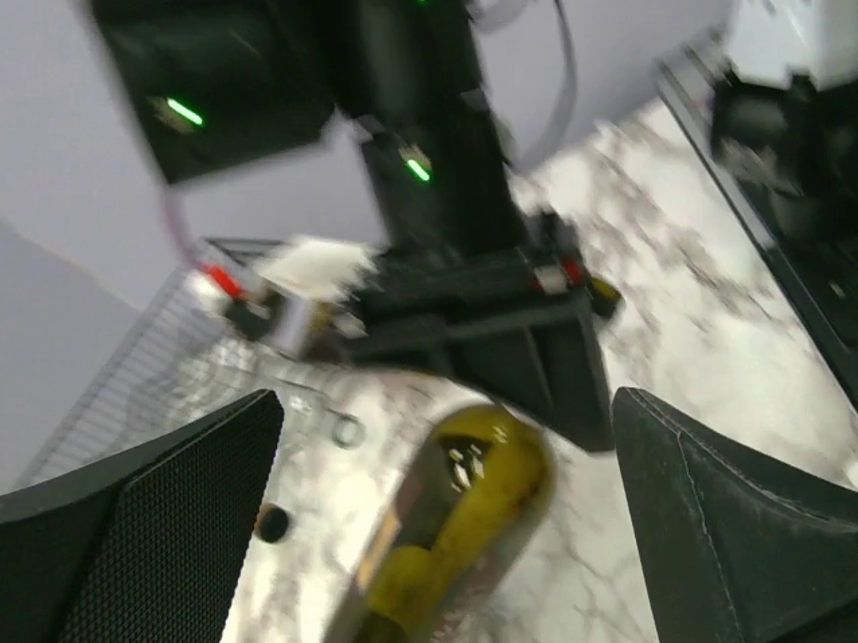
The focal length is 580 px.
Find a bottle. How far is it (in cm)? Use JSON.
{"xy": [461, 518], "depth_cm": 27.3}
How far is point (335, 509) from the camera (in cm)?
53.2
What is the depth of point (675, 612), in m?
0.109
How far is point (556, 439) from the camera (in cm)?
45.2
